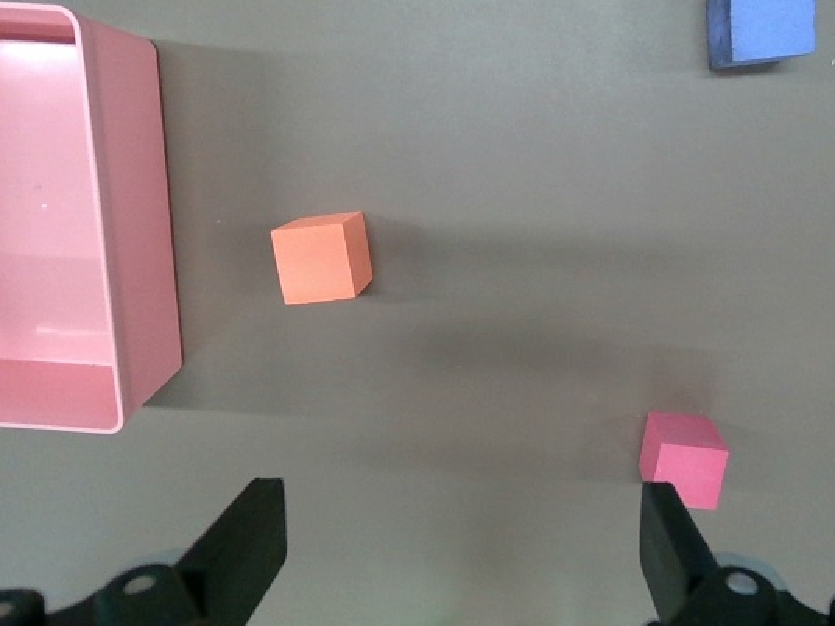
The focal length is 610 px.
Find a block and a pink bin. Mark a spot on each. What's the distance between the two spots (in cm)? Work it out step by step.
Block: at (764, 11), depth ≈ 42.5 cm
Pink bin: at (88, 282), depth ≈ 55.6 cm
Gap across the image ≈ 60.4 cm
Depth gap = 55.6 - 42.5 = 13.1 cm
Distance = √(gap across the image² + depth gap²) = √(60.4² + 13.1²) = 61.8 cm
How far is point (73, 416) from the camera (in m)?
0.49
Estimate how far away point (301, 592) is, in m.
0.63
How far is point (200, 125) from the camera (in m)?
0.52
